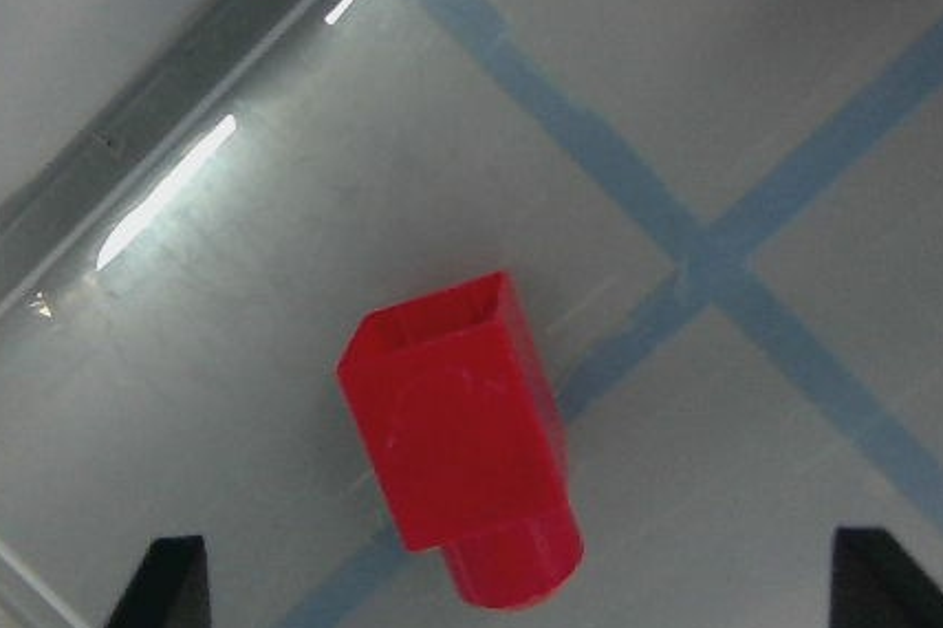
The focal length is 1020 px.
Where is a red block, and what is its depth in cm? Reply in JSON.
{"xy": [443, 386], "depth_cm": 17.2}
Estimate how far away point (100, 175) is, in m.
0.211
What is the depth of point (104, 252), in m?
0.214
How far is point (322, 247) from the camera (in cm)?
20.9
